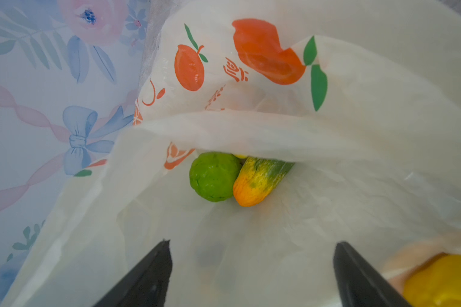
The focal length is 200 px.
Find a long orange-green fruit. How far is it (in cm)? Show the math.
Location: (263, 173)
Endpoints: (243, 165), (273, 189)
Size in the image = sqrt((273 - 243)**2 + (189 - 165)**2) = 38 px
True size ~ 4.4 cm
Distance from the camera = focal length * true size / size in the image = 200 * 4.4 / 38 = 23.2 cm
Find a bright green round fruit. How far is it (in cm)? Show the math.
Location: (215, 169)
Endpoints: (190, 168), (234, 181)
Size in the image = sqrt((234 - 190)**2 + (181 - 168)**2) = 46 px
True size ~ 6.0 cm
Distance from the camera = focal length * true size / size in the image = 200 * 6.0 / 46 = 26.1 cm
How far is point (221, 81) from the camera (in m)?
0.20
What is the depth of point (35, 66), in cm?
37.9
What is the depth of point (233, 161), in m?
0.27
